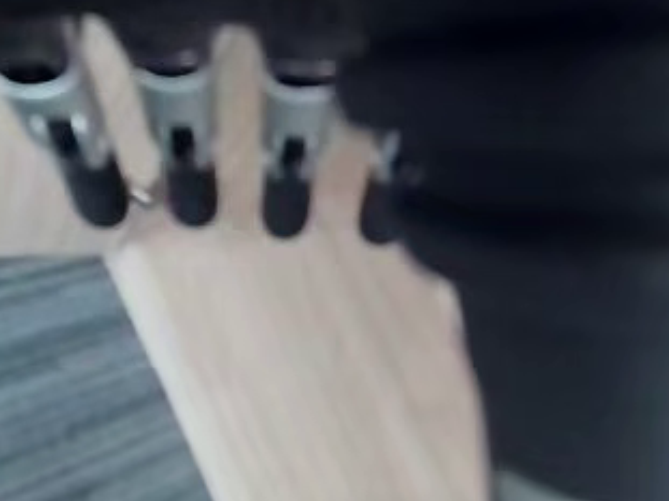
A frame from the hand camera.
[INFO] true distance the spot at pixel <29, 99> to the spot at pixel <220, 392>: 511 millimetres.
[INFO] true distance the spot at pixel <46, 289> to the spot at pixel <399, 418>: 395 millimetres.
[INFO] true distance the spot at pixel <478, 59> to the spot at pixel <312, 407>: 638 millimetres.
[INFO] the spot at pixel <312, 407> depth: 658 millimetres.
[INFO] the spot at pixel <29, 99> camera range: 133 millimetres.
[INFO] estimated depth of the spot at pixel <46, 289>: 630 millimetres.
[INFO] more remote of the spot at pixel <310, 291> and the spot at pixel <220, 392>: The spot at pixel <310, 291>.
